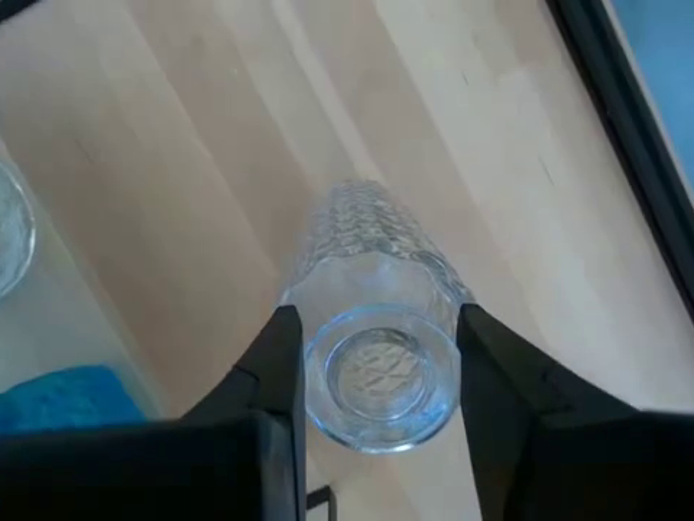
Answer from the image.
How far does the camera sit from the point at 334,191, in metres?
Somewhere near 0.313m.
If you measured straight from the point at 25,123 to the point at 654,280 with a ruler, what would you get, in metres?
Approximately 0.447m.
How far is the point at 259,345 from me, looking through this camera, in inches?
3.4in from the camera.
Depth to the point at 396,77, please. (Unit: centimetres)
I'd say 30.9cm.
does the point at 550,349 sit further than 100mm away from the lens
Yes.
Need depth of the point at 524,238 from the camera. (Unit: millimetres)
The camera is 328mm from the point at 524,238.
